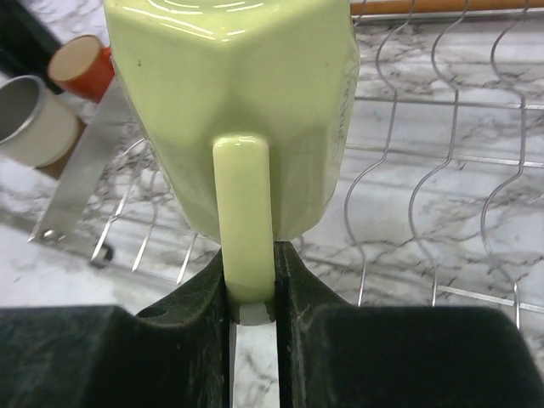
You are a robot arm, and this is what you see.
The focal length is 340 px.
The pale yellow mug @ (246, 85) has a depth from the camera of 8.0 cm.
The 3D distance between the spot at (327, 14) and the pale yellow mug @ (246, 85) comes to 2.6 cm.
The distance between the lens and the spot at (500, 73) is 27.1 cm.
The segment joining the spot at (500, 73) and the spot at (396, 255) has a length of 17.8 cm.
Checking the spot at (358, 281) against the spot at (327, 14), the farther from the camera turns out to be the spot at (358, 281).
